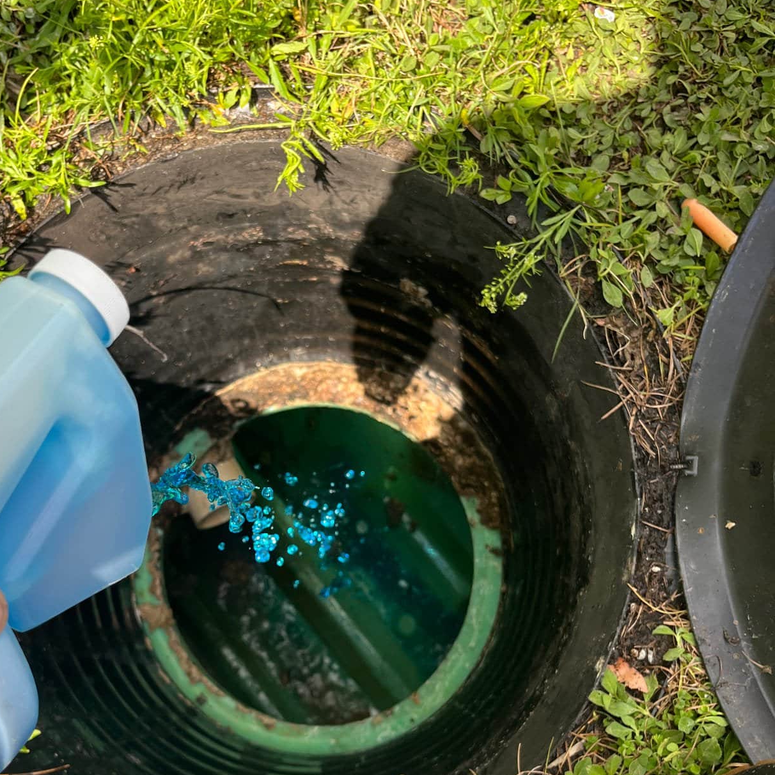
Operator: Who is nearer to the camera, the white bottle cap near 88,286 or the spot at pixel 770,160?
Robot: The white bottle cap near 88,286
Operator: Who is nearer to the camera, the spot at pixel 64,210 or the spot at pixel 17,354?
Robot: The spot at pixel 17,354
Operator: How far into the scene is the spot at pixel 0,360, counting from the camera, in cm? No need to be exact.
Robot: 36 cm
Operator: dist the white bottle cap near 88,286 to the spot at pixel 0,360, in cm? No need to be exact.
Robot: 4 cm
